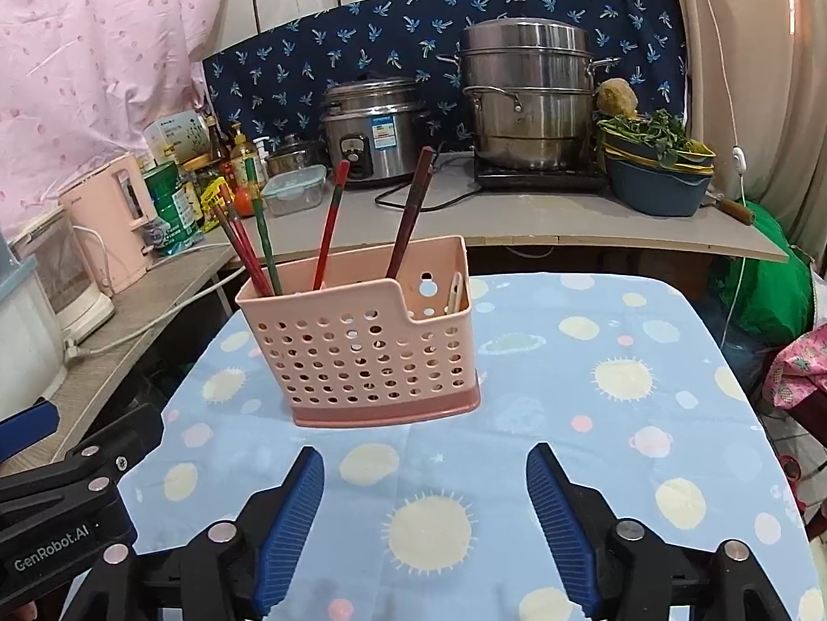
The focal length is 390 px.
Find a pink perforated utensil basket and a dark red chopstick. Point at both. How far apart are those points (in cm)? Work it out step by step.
Pink perforated utensil basket: at (368, 349), depth: about 30.7 cm
Dark red chopstick: at (344, 166), depth: about 28.9 cm
Gap in the image plane: about 15.1 cm
Depth gap = 30.7 - 28.9 = 1.8 cm
Distance = sqrt(gap in the image plane^2 + depth gap^2) = sqrt(15.1^2 + 1.8^2) = 15.2 cm
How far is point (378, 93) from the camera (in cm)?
71.6
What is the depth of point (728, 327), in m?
0.732
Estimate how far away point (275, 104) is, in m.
0.972
